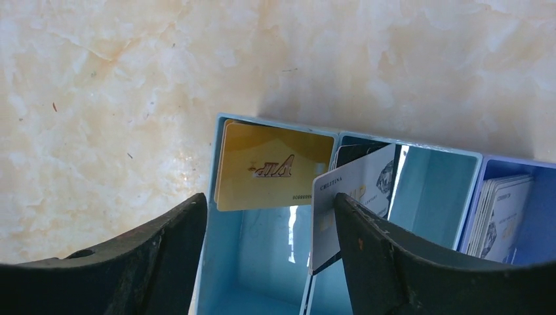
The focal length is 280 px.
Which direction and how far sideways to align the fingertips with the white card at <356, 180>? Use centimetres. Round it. 5 centimetres to the right
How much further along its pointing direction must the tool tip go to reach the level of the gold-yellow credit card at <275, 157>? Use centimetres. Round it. 4 centimetres
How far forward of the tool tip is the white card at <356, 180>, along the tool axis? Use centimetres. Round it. 1 centimetre
